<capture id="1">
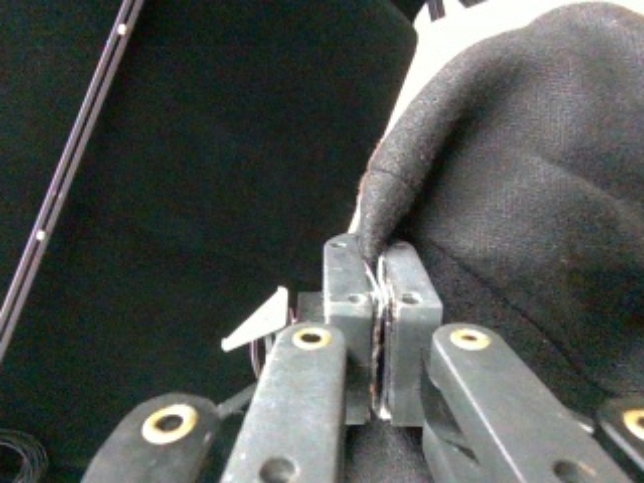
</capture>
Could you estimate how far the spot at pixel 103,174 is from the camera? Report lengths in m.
1.110
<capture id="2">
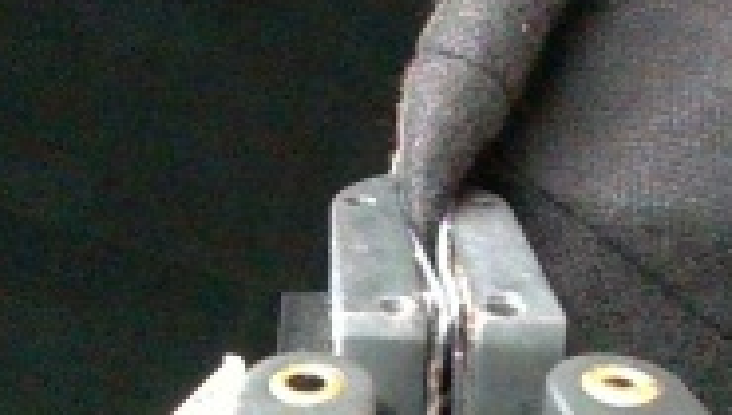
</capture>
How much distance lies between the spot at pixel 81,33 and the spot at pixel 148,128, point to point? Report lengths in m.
0.161
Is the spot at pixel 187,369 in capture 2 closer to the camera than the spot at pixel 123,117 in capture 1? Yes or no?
No
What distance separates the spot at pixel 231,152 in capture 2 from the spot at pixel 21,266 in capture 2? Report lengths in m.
0.342
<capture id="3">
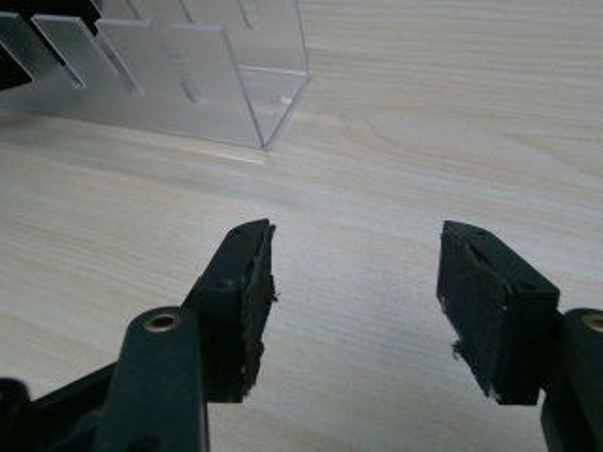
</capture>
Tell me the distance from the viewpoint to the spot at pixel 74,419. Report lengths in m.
0.064
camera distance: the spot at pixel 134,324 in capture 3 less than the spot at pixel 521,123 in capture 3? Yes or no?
Yes
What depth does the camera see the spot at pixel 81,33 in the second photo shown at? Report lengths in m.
1.158
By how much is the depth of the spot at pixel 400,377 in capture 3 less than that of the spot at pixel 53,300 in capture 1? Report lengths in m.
0.984
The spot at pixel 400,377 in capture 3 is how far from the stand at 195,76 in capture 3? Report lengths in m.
0.151
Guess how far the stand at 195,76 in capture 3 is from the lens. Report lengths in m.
0.185
